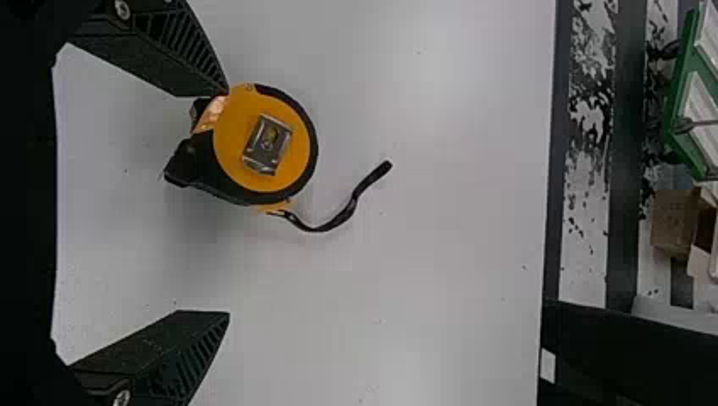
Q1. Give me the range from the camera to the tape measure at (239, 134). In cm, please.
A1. 21.2 cm

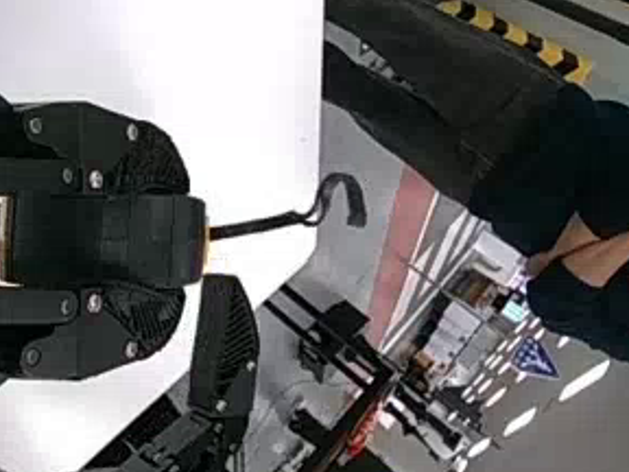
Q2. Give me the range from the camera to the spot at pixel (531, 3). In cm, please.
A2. 226.3 cm

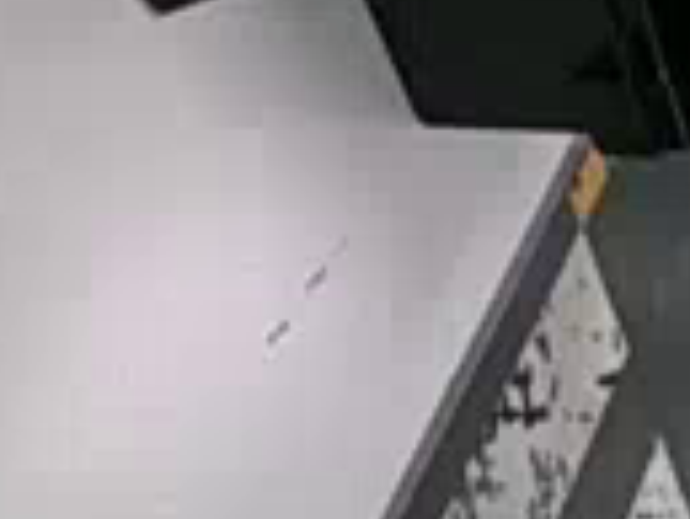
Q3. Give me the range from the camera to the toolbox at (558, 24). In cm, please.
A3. 52.8 cm

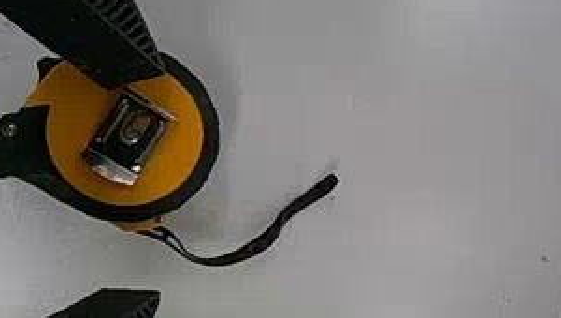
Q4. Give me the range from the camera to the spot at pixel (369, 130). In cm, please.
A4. 23.6 cm

